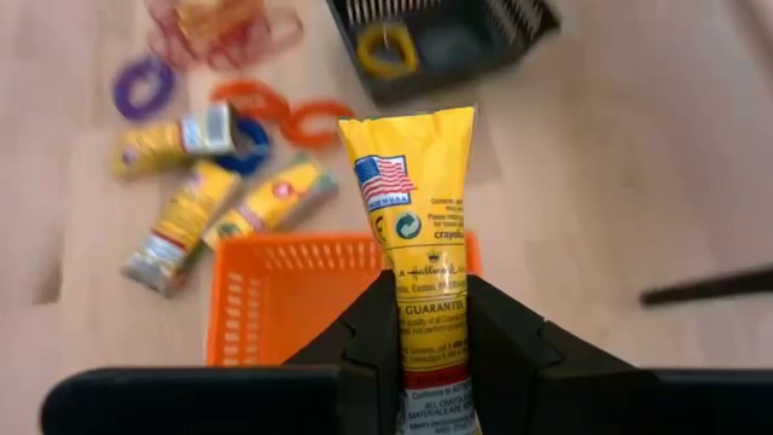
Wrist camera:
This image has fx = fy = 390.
Measured left/right from the fingertips, the orange basket at pixel (290,301) sits 3 inches to the left.
Expressed in the hand's own frame, the displacement to the yellow packet at pixel (416,207) is 0 inches to the left, 1 inch up and 0 inches back.
Projected onto the approach axis, the distance from the fingertips to the yellow coil at pixel (389,45) comes to 10 inches.
